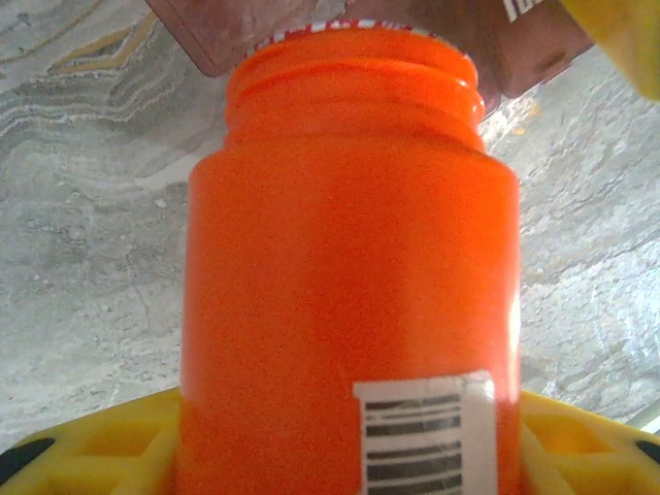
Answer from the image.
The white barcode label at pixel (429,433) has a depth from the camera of five centimetres.
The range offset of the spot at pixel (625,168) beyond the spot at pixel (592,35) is six centimetres.
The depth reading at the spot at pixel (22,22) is nine centimetres.
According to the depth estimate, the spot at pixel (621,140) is fourteen centimetres from the camera.
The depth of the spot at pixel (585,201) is fourteen centimetres.
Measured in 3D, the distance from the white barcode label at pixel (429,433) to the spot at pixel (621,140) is fourteen centimetres.
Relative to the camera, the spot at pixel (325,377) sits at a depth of five centimetres.
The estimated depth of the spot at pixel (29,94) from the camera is ten centimetres.
